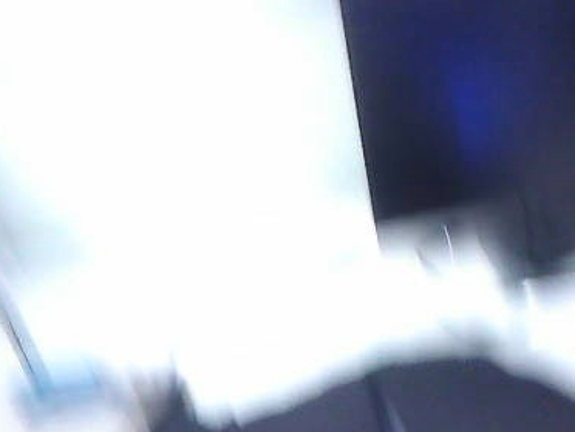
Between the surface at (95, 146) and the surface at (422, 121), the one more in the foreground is the surface at (422, 121).
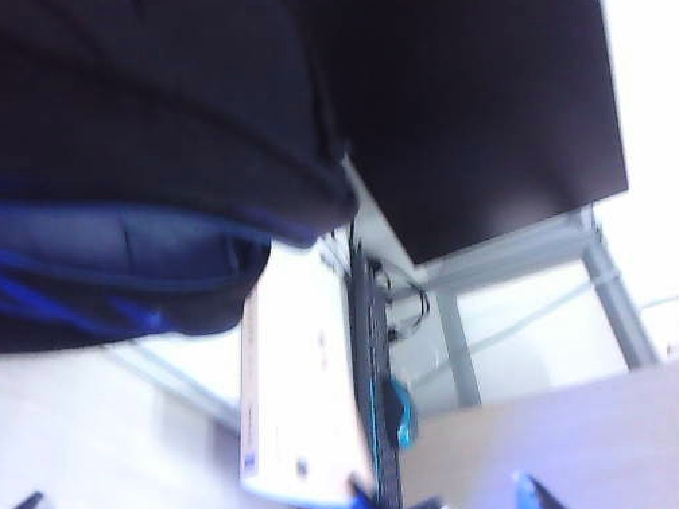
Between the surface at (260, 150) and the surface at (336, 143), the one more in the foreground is the surface at (260, 150).
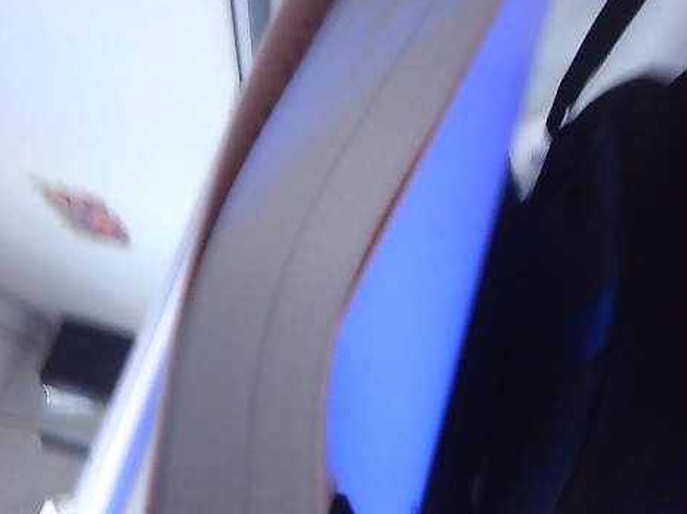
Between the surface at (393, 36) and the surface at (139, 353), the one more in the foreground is the surface at (393, 36).
